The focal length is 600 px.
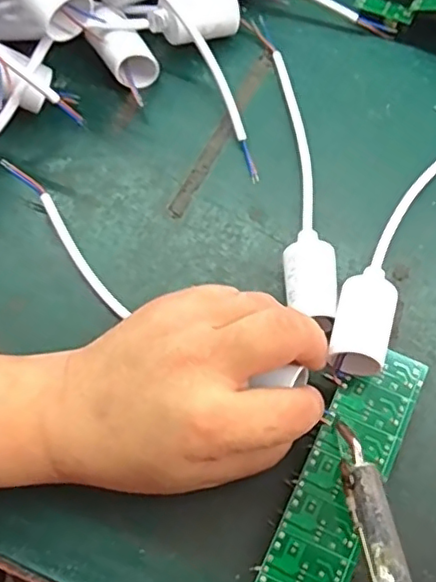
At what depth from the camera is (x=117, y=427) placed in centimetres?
25.5

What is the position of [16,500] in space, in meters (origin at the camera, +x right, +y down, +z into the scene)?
(-0.098, 0.103, 0.304)

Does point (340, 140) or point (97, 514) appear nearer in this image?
point (97, 514)

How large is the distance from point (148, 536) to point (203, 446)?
0.275 ft

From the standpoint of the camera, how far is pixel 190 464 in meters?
0.246

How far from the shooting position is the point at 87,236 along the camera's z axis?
0.353 metres

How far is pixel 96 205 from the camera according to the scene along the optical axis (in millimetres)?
360

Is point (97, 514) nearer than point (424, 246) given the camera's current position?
Yes

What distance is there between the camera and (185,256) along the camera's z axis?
34.4 cm

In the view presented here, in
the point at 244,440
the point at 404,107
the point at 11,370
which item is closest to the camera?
the point at 244,440

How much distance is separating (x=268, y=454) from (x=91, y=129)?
8.84 inches

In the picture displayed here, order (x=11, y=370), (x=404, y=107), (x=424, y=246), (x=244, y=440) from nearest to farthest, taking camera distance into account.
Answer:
1. (x=244, y=440)
2. (x=11, y=370)
3. (x=424, y=246)
4. (x=404, y=107)

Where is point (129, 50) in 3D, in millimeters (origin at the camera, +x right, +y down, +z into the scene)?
(-50, -141, 368)

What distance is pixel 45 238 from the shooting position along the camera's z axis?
0.355 metres

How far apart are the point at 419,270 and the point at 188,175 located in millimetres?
146

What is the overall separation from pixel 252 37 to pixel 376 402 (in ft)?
0.815

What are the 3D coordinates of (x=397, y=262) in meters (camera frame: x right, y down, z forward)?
(0.102, -0.016, 0.331)

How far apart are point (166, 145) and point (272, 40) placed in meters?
0.099

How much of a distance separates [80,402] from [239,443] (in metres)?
0.072

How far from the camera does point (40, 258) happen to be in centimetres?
35.2

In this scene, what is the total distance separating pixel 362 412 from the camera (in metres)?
0.289

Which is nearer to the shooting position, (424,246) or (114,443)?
(114,443)

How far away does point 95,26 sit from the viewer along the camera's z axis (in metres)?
0.371
